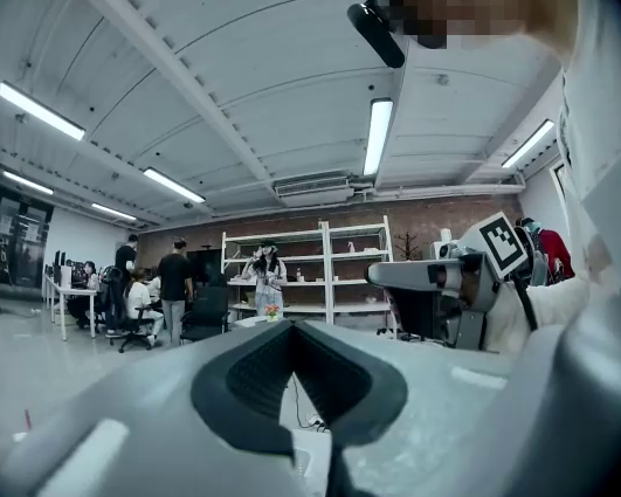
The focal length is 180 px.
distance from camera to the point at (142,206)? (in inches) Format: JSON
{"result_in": 136.9}

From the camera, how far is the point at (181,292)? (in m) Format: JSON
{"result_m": 2.101}

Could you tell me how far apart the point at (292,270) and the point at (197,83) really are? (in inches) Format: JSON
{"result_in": 127.5}

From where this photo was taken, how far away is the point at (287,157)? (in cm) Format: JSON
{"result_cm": 251.2}

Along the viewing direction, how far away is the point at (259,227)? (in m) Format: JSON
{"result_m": 3.880}

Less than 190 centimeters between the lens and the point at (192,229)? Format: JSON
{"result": false}

